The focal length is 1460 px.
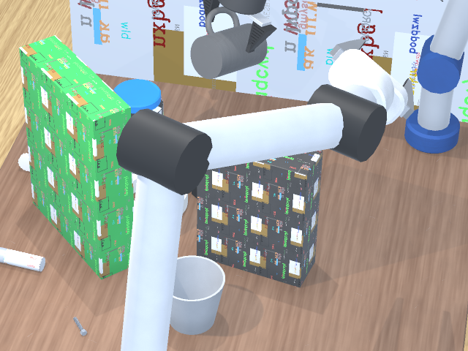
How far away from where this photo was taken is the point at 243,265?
81.53 inches

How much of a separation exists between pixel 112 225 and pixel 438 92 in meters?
0.56

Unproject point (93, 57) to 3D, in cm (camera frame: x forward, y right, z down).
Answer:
(261.2, -25.2, -21.2)

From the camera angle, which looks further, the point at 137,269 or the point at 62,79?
the point at 62,79

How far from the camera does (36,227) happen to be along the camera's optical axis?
7.028ft

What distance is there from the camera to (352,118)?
1586mm

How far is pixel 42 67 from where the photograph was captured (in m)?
1.97

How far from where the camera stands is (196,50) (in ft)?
7.47

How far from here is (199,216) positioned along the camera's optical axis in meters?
2.05

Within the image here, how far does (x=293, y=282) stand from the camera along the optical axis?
2050 millimetres

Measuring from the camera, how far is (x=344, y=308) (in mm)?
2021

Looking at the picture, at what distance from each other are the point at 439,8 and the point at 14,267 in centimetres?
83.8

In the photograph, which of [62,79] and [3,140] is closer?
[62,79]

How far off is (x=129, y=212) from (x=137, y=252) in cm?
50.6

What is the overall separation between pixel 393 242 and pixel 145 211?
0.73m

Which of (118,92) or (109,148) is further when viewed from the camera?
(118,92)

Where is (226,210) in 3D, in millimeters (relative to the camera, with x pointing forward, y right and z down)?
(2022, -11, 49)
